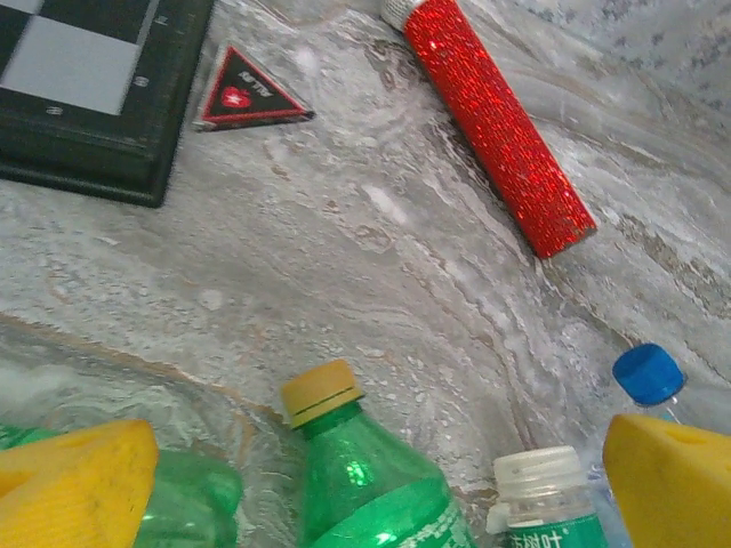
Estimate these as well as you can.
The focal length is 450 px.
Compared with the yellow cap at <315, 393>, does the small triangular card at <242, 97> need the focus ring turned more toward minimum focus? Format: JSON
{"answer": "no"}
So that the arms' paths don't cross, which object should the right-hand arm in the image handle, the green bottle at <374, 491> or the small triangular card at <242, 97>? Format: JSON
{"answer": "the green bottle"}
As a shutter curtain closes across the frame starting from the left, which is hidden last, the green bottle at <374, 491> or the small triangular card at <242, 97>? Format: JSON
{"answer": "the green bottle"}
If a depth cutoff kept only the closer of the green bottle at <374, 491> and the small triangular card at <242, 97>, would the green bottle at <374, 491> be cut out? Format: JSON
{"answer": "no"}
